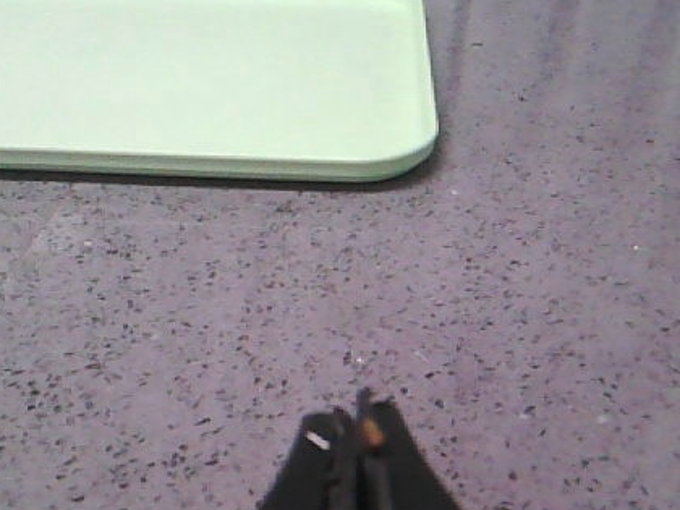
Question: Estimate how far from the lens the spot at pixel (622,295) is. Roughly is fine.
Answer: approx. 250 millimeters

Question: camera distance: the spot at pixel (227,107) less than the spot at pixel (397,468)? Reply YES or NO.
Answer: NO

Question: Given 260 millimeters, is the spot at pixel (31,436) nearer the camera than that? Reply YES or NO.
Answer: YES

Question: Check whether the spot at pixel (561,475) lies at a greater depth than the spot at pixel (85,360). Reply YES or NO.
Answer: NO

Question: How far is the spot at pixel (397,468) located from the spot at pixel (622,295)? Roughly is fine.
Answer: approx. 177 millimeters

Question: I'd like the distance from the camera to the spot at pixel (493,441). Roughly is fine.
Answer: approx. 197 millimeters

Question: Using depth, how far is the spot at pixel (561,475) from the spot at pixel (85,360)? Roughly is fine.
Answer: approx. 129 millimeters

